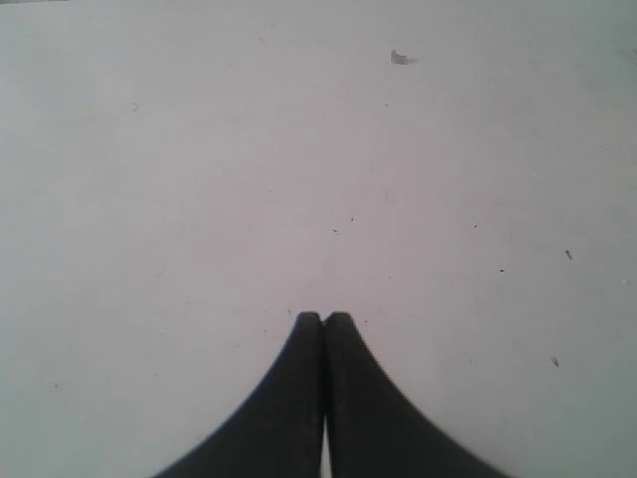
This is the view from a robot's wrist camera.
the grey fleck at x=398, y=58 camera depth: 0.487 metres
